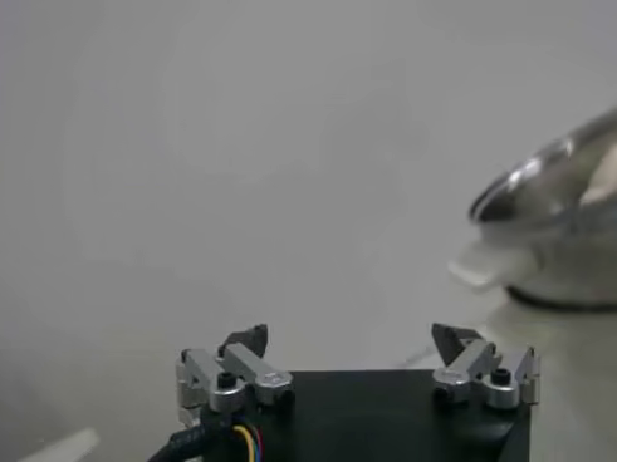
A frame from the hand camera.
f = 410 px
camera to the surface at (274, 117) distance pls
63.4 centimeters
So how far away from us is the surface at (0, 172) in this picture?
66.3 centimeters
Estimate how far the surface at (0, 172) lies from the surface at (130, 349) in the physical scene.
34.2 centimeters
